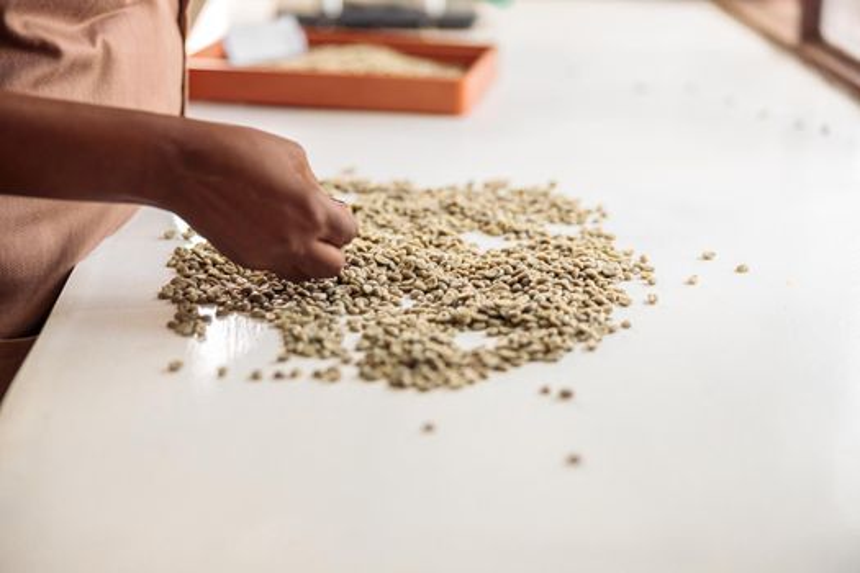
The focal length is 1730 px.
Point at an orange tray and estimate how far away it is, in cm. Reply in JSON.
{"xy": [349, 85], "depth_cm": 174.9}
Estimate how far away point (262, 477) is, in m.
1.023
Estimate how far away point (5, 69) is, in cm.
119.2
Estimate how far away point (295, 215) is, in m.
1.145
